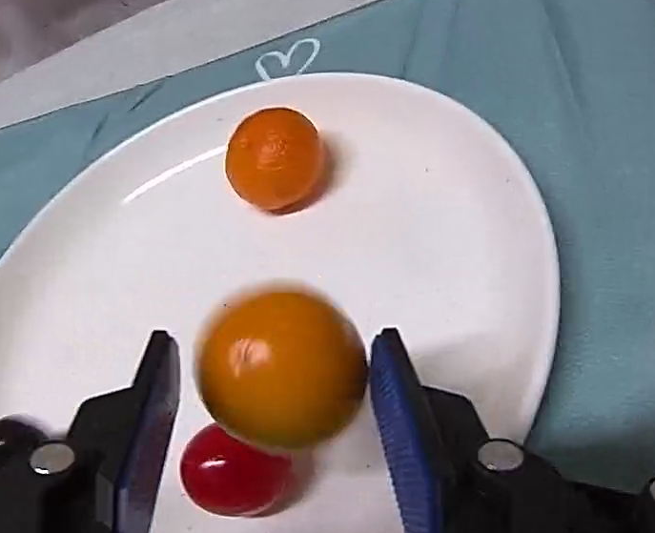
The surface at (x=336, y=458) and the surface at (x=7, y=14) sit about 109 cm from each other.
The depth at the surface at (x=126, y=305) is 26 cm.
From where the picture was taken, the surface at (x=7, y=14) is about 92 cm away.
The distance separating the surface at (x=334, y=257) and the surface at (x=381, y=59) is roughly 13 cm.
Out of the surface at (x=381, y=59) and the surface at (x=336, y=458), closest to the camera is the surface at (x=336, y=458).
The distance from the camera to the surface at (x=319, y=229) is 25 cm.
